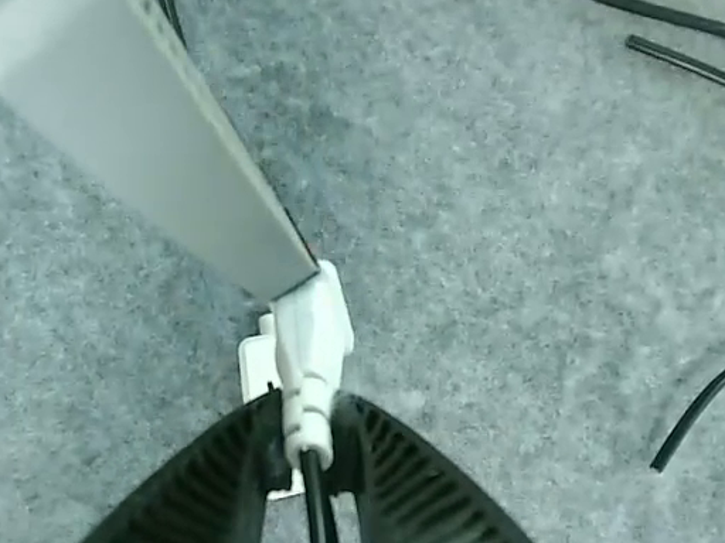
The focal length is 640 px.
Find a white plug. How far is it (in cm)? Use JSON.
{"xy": [313, 323], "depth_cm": 12.8}
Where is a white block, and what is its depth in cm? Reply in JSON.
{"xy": [257, 365], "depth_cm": 19.2}
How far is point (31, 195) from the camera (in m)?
0.212
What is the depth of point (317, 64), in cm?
23.5
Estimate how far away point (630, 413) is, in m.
0.219
